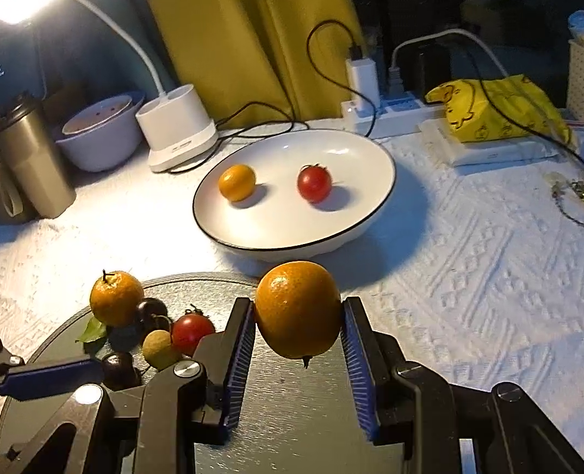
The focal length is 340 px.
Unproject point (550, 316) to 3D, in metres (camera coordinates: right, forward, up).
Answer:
(0.164, 0.163, -0.054)

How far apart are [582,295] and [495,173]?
0.152m

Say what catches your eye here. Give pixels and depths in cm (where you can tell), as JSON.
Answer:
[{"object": "white plate", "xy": [371, 200]}, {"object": "bowl", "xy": [100, 138], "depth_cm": 38.8}, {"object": "tomato", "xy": [315, 182], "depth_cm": 27.5}, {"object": "metal mug", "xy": [29, 158], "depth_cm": 31.8}, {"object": "yellow bag", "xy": [478, 116], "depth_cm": 26.3}]

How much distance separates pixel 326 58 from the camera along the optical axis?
1.200ft

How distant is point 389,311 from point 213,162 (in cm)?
28.9

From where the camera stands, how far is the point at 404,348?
0.599 feet

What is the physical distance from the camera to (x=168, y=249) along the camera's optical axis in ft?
0.964

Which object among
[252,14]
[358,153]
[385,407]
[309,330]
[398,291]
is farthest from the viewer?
[252,14]

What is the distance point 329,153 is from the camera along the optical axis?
1.088 ft

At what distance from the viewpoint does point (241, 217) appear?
0.298 metres

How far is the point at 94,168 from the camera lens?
428 mm

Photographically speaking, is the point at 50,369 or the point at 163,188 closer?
the point at 50,369

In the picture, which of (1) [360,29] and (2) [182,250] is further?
(1) [360,29]

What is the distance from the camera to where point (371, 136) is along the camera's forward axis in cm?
36.1

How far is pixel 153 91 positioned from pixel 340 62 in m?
0.262

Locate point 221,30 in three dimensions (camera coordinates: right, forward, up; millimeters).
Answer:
(-89, 351, 252)

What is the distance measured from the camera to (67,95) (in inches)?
17.44

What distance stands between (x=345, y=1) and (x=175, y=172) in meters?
0.288
